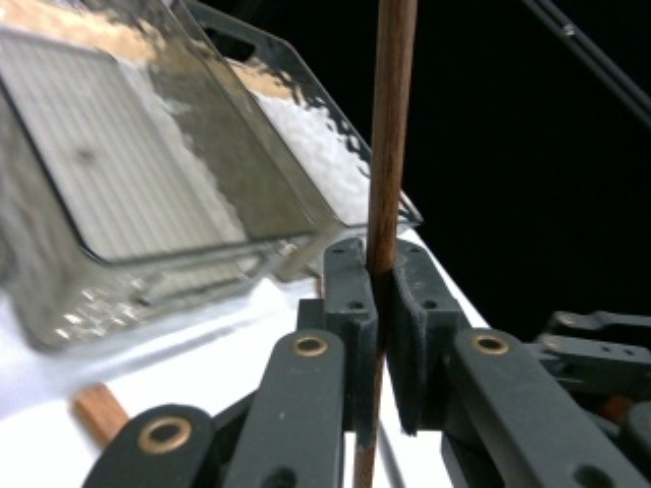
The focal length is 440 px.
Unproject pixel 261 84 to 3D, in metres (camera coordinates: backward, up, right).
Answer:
(-0.530, 0.191, -0.076)

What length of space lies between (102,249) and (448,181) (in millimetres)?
1050

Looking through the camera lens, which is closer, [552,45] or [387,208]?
[387,208]

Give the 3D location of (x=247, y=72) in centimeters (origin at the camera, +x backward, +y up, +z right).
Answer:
(-50.7, 19.7, -8.9)

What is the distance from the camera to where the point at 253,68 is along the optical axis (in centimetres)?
50.6

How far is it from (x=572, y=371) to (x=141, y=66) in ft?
1.34

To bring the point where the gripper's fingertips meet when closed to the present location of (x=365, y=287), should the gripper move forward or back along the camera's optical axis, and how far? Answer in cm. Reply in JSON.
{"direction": "back", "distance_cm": 2.4}

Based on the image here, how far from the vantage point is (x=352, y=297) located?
8.5 centimetres

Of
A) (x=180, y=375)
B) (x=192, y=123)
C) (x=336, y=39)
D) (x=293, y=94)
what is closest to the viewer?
(x=180, y=375)

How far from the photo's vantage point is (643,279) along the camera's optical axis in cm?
98.0

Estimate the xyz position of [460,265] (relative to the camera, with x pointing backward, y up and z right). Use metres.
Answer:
(-1.206, -0.059, 0.372)

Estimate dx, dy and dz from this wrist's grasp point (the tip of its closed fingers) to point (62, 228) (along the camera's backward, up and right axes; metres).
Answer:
(-0.062, 0.014, -0.116)

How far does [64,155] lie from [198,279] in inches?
5.35

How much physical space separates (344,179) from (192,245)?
0.698 ft

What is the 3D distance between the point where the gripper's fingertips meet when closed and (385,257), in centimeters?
1.9

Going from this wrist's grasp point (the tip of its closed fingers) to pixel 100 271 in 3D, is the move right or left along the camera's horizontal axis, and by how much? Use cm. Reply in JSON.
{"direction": "left", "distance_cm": 10.0}

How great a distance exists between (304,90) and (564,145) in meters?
0.80

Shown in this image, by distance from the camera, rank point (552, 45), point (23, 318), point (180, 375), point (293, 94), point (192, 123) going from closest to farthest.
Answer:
1. point (23, 318)
2. point (180, 375)
3. point (192, 123)
4. point (293, 94)
5. point (552, 45)

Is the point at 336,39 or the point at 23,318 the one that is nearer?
the point at 23,318

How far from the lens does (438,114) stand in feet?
3.88

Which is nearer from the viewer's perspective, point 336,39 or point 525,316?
point 525,316

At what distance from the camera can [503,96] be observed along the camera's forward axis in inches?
42.99

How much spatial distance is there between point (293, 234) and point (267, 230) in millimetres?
49

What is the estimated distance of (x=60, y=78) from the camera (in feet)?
1.09

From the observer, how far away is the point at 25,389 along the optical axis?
19.6cm

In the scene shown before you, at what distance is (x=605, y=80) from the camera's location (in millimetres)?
956

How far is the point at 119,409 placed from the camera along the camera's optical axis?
204 millimetres
